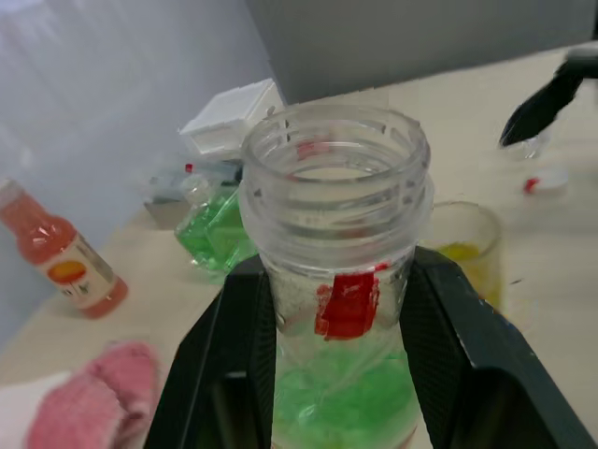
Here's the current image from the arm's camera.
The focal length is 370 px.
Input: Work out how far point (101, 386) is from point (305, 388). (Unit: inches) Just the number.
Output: 12.0
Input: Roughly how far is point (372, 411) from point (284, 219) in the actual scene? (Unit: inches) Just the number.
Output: 2.5
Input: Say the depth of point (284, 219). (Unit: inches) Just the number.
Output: 2.6
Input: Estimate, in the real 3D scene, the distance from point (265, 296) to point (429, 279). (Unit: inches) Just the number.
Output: 1.3
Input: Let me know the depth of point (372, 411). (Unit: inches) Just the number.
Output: 3.9
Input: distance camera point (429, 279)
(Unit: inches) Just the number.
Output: 2.8
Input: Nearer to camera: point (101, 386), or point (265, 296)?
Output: point (265, 296)
